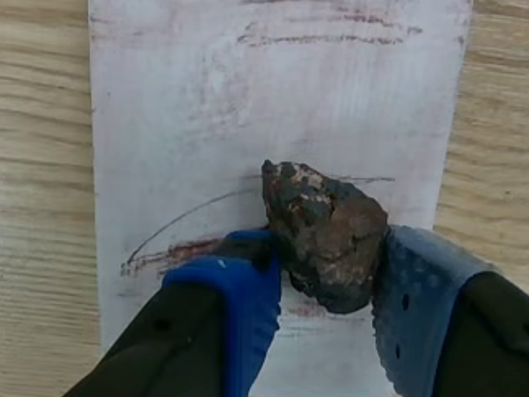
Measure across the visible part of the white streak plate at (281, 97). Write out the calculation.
Real size ≈ 6.6 cm
Edge pixels: (92, 98), (454, 98)
Apparent size = 454 − 92 = 362 px
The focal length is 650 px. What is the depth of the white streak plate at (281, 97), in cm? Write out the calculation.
Depth = focal length × real size / apparent size = 650 × 6.6 / 362 = 11.9 cm
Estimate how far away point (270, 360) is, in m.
0.141
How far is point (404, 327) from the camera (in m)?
0.133
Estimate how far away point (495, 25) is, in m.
0.111
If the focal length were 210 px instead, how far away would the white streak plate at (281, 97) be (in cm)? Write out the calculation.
Depth = focal length × real size / apparent size = 210 × 6.6 / 362 = 3.8 cm
